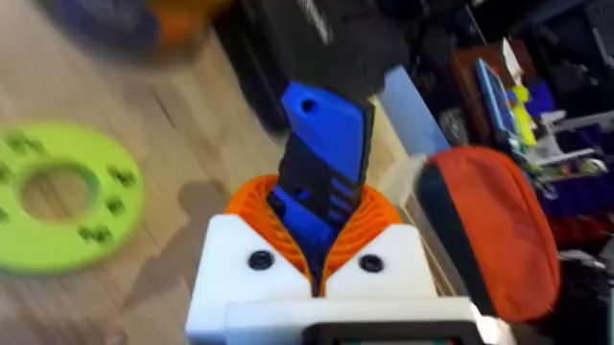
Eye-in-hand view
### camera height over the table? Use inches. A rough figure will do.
10

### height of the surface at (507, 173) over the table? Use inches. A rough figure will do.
6

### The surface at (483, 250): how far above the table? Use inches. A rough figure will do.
4

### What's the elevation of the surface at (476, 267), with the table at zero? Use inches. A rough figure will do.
3

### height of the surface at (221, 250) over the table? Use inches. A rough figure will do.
6

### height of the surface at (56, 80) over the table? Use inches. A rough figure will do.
0

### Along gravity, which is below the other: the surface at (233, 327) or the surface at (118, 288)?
surface at (118, 288)

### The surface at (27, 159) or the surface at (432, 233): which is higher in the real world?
surface at (432, 233)

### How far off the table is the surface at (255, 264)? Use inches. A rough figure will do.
6

